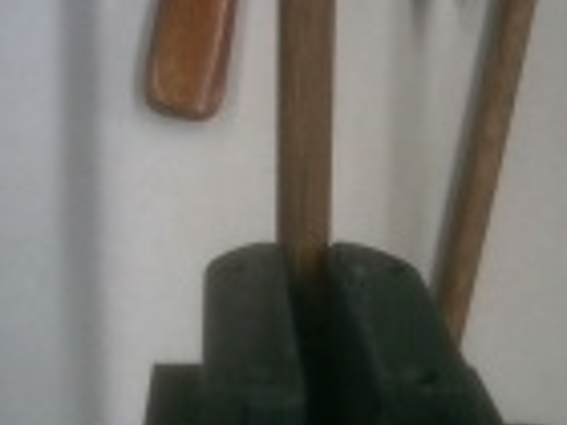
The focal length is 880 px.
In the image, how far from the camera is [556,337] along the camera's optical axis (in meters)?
0.194

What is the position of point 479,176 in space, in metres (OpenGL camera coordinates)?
(0.041, 0.007, -0.190)

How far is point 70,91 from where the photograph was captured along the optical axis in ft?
0.564

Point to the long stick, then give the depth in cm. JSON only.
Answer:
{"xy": [301, 14], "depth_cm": 9.0}

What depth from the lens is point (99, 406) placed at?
6.70 inches

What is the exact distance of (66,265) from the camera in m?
0.170

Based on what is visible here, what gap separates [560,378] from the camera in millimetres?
194

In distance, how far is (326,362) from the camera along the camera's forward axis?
3.53 inches

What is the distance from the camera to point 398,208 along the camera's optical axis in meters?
0.187

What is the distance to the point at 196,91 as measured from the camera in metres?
0.170

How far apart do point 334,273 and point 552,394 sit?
4.76 inches

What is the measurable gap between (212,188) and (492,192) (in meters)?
0.060

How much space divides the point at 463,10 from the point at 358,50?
0.99 inches

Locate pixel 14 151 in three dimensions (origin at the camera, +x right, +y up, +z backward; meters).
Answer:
(-0.052, 0.012, -0.169)

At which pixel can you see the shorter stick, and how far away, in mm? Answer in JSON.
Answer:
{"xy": [492, 99], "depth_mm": 191}
